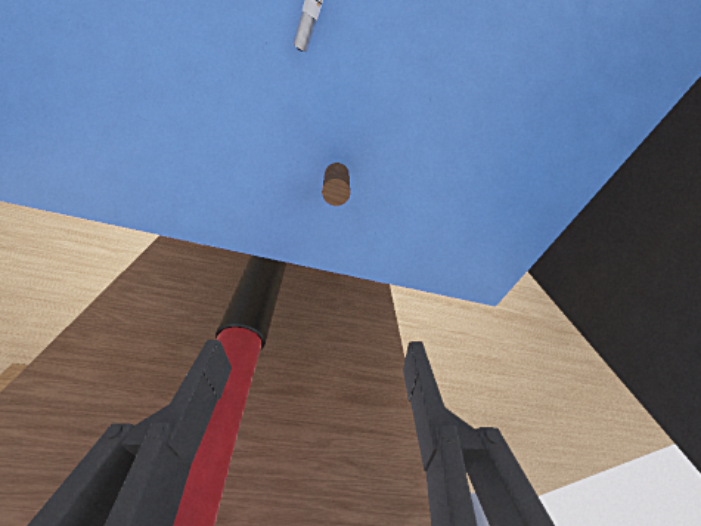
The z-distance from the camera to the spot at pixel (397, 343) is 83.0 cm.
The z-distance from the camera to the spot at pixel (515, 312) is 174.8 cm.
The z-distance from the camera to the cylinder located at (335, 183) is 28.4 cm.
